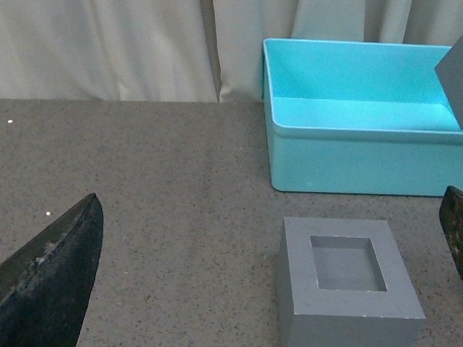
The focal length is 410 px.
Q: How far would the fingers have to move in a straight line to touch the square-recess cube at (349, 306)? Round it. Write numbers in words.
A: twenty-two centimetres
